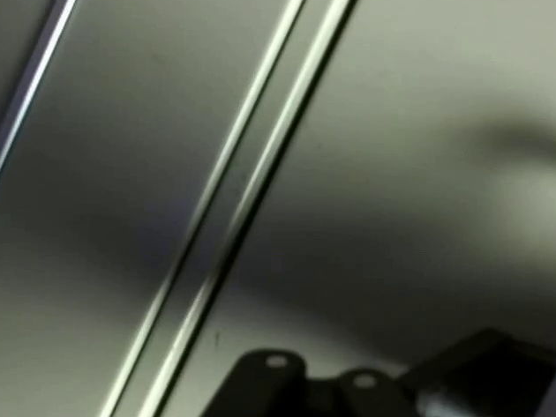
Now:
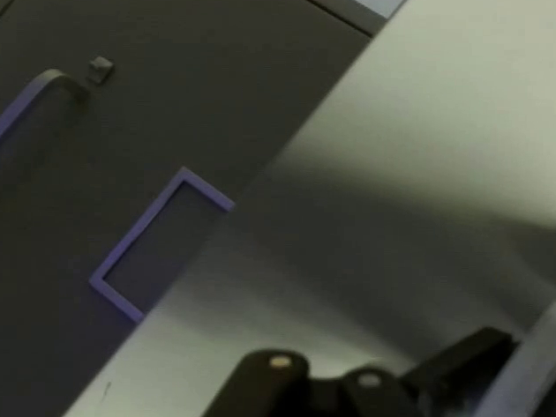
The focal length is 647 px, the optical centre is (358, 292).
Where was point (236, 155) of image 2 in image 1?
out of view
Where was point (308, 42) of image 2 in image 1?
out of view
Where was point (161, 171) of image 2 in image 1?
out of view
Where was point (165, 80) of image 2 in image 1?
out of view
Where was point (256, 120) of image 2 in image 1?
out of view
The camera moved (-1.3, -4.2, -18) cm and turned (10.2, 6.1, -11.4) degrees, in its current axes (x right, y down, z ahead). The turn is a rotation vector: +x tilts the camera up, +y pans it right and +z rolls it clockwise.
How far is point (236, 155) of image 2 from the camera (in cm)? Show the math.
Match in image 1: out of view, so can't triangulate
Depth ≈ 38.8 cm
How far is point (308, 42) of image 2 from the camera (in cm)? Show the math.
Match in image 1: out of view, so can't triangulate
Depth ≈ 38.5 cm
